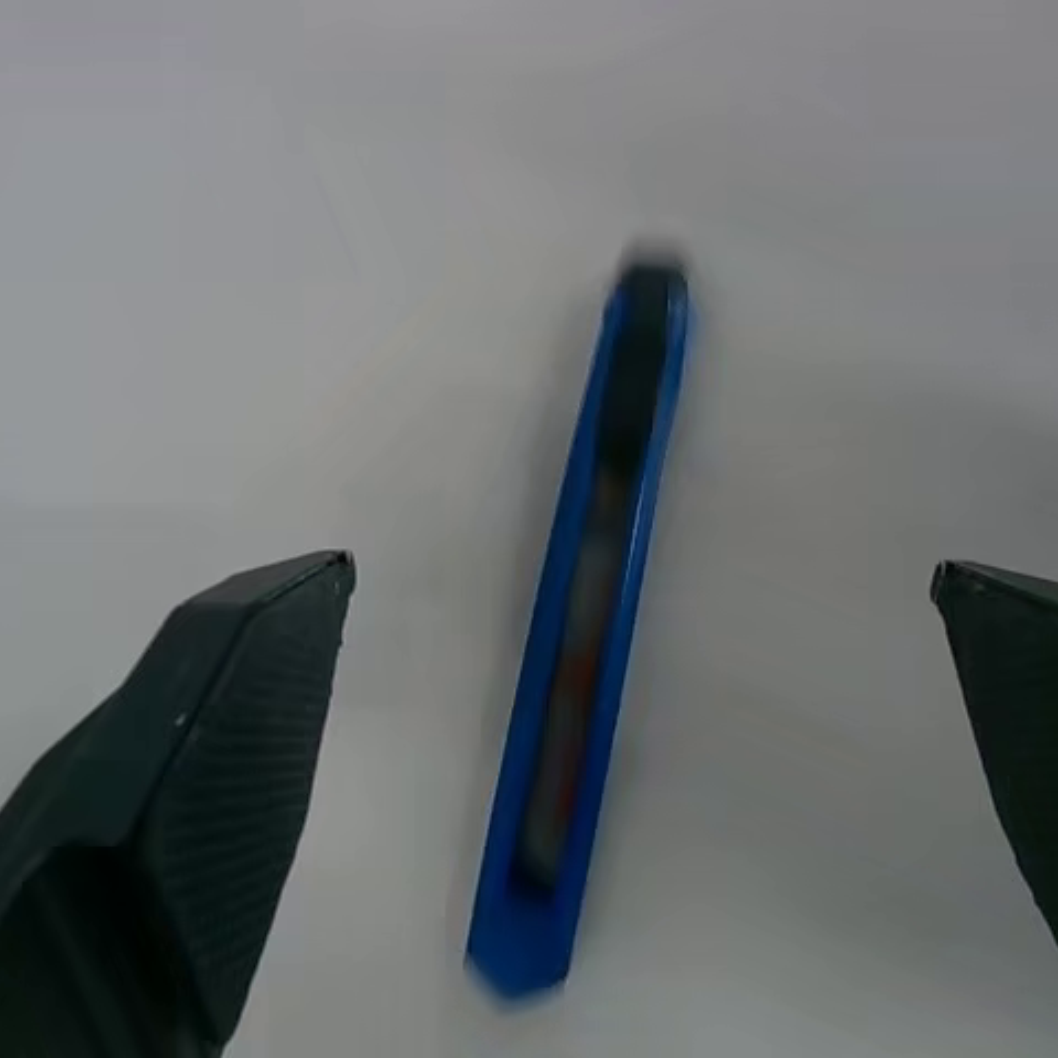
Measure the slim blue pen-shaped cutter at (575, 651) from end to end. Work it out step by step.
True span ≈ 12.8 cm
Edge pixels: (509, 997), (652, 257)
Apparent span = sqrt((652 - 509)^2 + (997 - 257)^2) = 754 px
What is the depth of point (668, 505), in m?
0.151
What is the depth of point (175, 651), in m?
0.069
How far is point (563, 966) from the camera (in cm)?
12.1
